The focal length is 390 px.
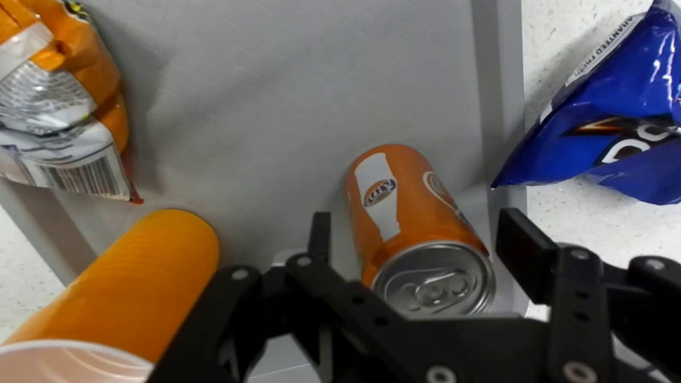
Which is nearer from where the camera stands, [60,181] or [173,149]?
[60,181]

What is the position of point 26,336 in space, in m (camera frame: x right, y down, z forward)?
(-0.119, 0.055, 0.147)

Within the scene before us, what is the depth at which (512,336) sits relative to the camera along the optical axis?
91mm

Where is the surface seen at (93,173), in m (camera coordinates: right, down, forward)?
(-0.124, -0.009, 0.194)

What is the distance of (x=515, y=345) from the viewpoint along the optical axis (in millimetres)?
88

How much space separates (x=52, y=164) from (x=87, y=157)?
0.046ft

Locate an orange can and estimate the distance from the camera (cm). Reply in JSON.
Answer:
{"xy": [409, 207], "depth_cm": 18.1}

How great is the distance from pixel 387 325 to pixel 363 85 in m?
0.16

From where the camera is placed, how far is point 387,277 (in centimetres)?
16.6

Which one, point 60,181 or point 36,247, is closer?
point 60,181

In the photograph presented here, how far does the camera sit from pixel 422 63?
21.9 cm

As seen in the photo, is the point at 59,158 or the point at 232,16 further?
the point at 232,16

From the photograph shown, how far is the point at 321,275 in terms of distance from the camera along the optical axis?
0.369 feet

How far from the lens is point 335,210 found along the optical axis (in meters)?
0.26

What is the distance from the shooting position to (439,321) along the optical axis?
0.10 meters

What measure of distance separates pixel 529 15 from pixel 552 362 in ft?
0.65

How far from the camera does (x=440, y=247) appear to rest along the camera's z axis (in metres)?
0.16
